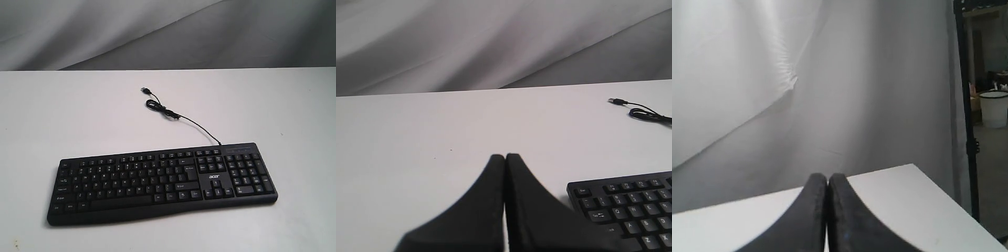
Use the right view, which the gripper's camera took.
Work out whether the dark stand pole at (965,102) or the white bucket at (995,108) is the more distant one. The white bucket.
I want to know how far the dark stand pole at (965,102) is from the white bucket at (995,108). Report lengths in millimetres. 1859 mm.
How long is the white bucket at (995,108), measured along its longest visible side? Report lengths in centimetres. 31.6 cm.
